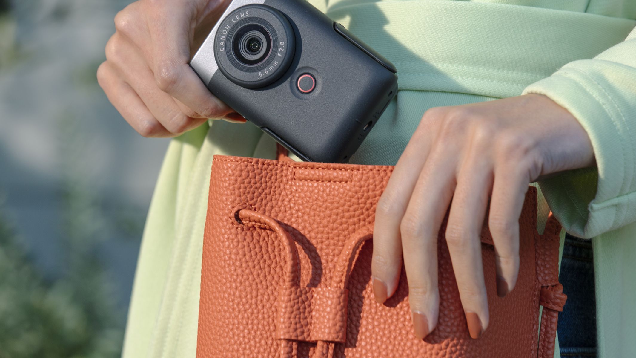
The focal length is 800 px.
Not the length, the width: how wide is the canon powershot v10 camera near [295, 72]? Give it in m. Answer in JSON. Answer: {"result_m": 0.061}
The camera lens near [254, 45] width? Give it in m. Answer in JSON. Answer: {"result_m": 0.040}
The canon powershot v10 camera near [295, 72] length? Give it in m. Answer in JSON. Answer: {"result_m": 0.087}
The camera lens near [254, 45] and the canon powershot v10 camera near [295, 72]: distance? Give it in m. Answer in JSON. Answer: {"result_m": 0.023}
